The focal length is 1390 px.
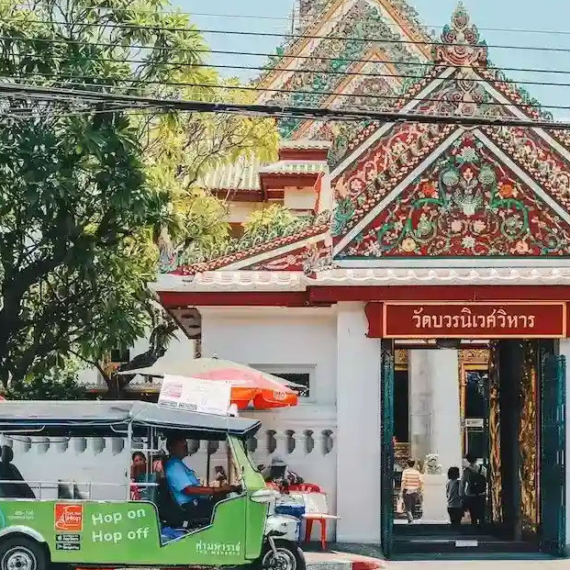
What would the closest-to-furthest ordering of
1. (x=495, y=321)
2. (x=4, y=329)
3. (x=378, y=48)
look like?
(x=495, y=321) → (x=4, y=329) → (x=378, y=48)

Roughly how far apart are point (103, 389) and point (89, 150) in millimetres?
12502

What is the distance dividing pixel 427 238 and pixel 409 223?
0.31 meters

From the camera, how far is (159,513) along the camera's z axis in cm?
1474

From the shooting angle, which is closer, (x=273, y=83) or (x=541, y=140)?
(x=541, y=140)

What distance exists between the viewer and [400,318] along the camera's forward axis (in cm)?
1855

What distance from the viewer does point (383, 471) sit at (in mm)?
18544

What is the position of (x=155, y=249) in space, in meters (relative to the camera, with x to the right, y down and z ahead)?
(-2.42, -0.67, 25.96)

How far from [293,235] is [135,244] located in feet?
23.3

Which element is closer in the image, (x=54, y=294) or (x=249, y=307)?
(x=249, y=307)

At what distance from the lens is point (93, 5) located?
2189cm

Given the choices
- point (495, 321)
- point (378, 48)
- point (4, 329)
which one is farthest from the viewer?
point (378, 48)

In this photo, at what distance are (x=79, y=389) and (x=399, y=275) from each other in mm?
8736

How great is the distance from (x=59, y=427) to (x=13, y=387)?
9.39m

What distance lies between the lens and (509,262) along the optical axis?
18718mm

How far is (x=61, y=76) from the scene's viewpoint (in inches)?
825

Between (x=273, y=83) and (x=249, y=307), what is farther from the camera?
(x=273, y=83)

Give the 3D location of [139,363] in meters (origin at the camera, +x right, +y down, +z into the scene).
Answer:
(-3.00, 1.61, 28.72)

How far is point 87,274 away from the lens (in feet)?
75.9

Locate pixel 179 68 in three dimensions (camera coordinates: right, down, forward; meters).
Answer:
(-1.69, -3.47, 22.26)

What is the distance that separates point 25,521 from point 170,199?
10152mm

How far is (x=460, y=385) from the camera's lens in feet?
110

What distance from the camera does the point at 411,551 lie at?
19276 millimetres
